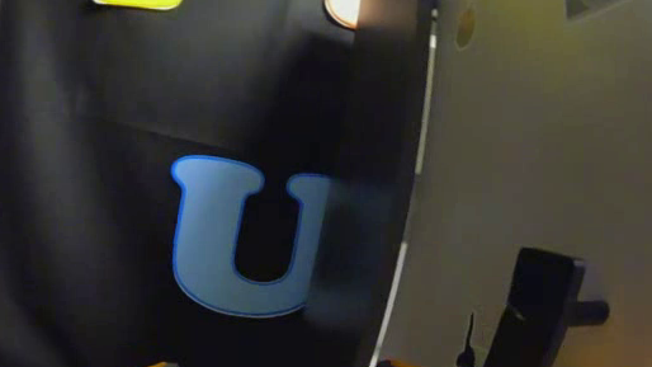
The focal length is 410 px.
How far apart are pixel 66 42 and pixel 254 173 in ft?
1.444

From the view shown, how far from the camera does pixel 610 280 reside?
5.10 inches

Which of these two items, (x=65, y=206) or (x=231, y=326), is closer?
(x=65, y=206)

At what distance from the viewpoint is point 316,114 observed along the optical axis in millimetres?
698

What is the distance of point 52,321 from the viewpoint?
576 mm

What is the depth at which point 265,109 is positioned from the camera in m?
0.679

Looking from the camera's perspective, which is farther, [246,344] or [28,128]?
[246,344]

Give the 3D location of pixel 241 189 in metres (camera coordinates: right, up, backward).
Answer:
(-0.139, -0.012, -0.659)

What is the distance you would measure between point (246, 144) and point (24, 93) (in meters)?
0.416

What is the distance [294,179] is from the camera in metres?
0.675

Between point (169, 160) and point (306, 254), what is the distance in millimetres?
293

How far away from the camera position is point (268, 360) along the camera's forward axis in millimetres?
671

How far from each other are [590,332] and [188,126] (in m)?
0.644

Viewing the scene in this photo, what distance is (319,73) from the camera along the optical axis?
70.4 cm

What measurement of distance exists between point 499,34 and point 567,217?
16.3 cm

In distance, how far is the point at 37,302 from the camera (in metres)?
0.567

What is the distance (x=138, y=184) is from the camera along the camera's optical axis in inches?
24.65

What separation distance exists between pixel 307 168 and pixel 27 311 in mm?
605

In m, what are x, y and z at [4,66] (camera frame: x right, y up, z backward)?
(-0.563, 0.237, -0.523)

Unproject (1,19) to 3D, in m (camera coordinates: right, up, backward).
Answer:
(-0.586, 0.346, -0.509)
